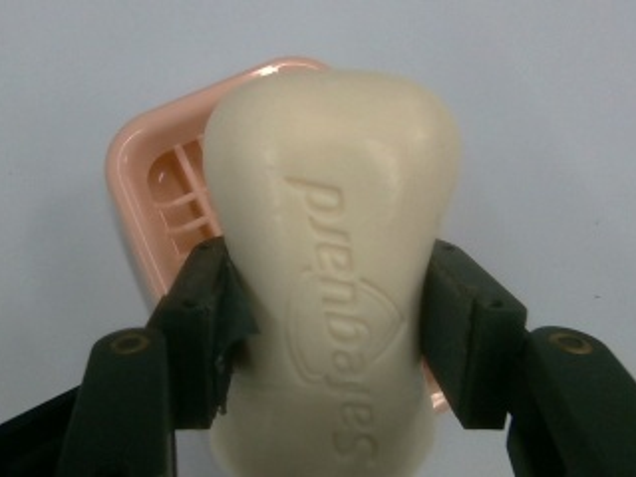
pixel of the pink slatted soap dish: (159, 213)
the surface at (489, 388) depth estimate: 7.6 cm
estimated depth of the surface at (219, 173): 8.0 cm
